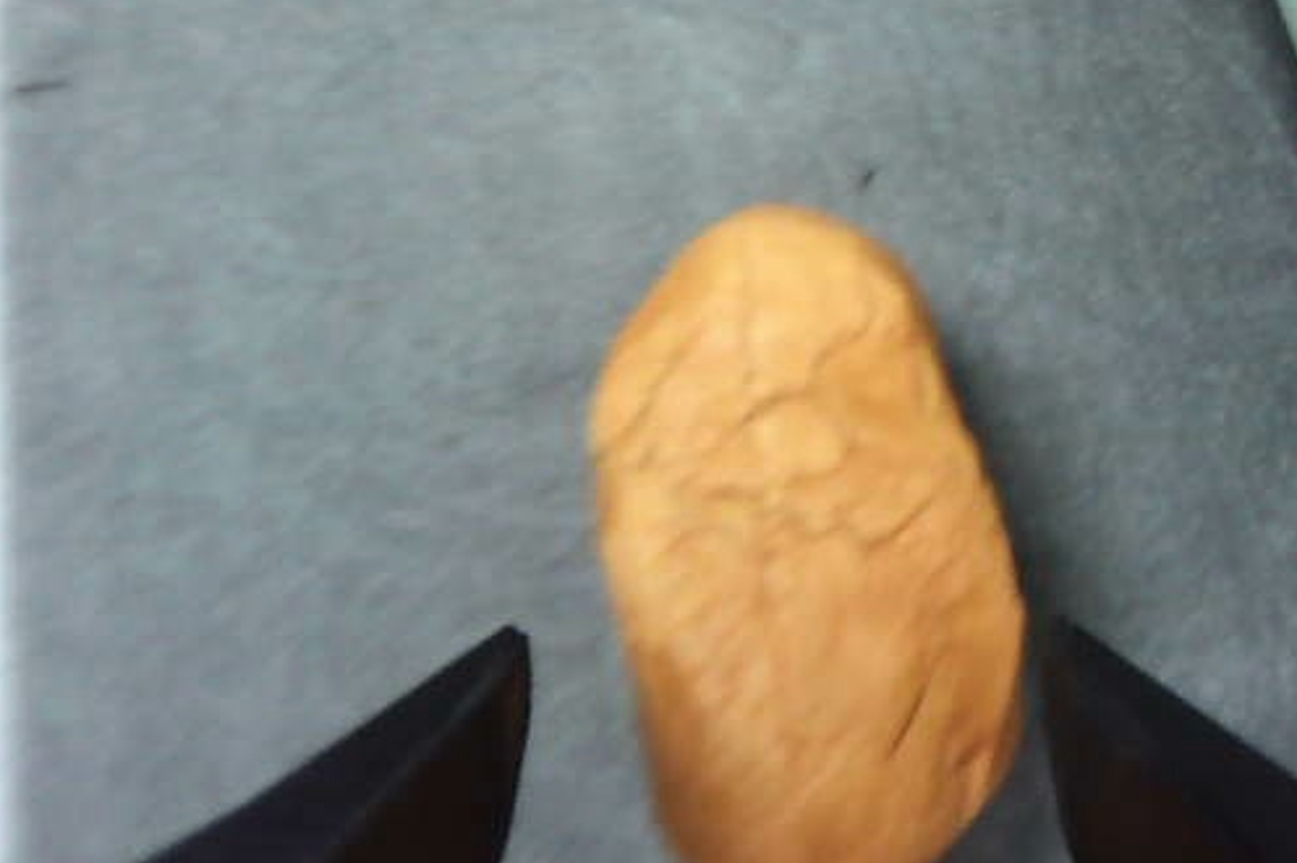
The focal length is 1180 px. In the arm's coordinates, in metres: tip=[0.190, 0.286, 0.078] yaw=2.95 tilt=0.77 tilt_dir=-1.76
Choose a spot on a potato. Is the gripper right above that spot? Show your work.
Potato: pixel (806, 566)
Spot straight below the gripper: (792, 679)
Error right in the picture ≈ 0.002 m
Error up in the picture ≈ 0.013 m
Picture right, in the arm's axes = (cos(yaw), sin(yaw)) = (cos(2.95), sin(2.95)) = (-0.982, 0.190)
Picture up, in the arm's axes = (-sin(yaw), cos(yaw)) = (-0.190, -0.982)
Move = error right * picture right + error up * picture up = 0.002 * (-0.982, 0.190) + 0.013 * (-0.190, -0.982) = (-0.004, -0.012) m
New position = tip + move = (0.190, 0.286) + (-0.004, -0.012) = (0.186, 0.274) m
Distance to move = sqrt((-0.004)^2 + (-0.012)^2) = 0.013 m
Lined up (within 0.02 m)? 0.013 < 0.02, so yes
